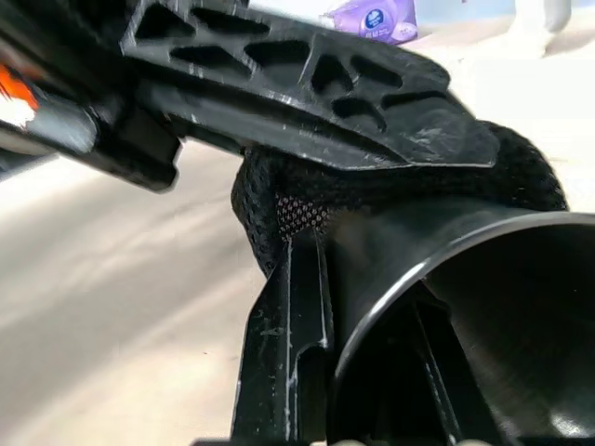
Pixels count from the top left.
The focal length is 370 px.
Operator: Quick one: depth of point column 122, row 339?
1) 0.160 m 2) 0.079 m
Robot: 1
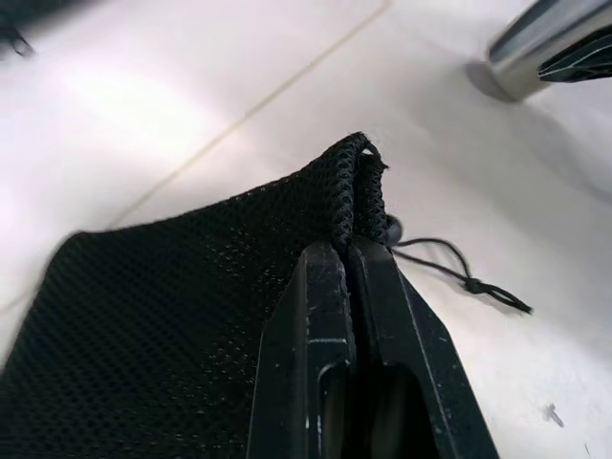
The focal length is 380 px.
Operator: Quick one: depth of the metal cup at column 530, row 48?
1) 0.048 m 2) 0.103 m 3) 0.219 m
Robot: 3
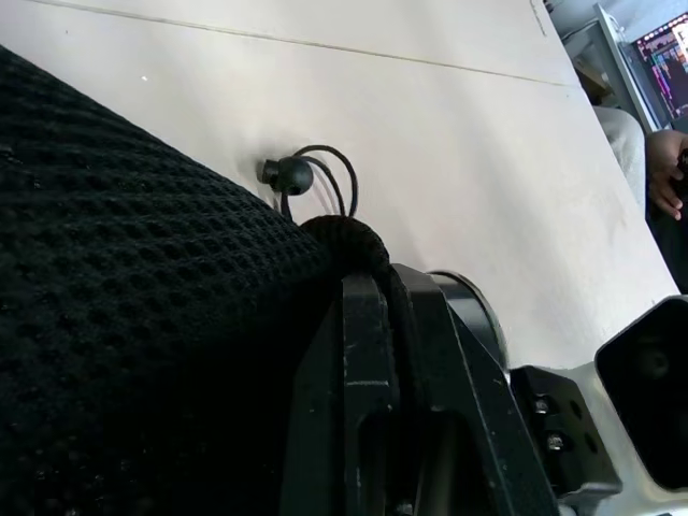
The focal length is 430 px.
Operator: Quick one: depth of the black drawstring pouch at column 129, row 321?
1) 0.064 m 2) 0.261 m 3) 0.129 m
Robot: 1
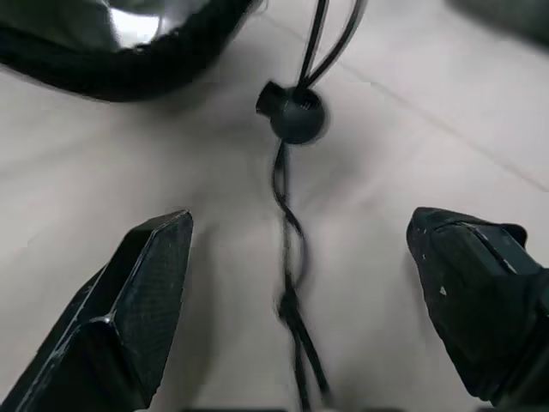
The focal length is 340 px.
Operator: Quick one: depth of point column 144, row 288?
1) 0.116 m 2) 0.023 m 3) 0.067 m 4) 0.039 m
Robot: 3
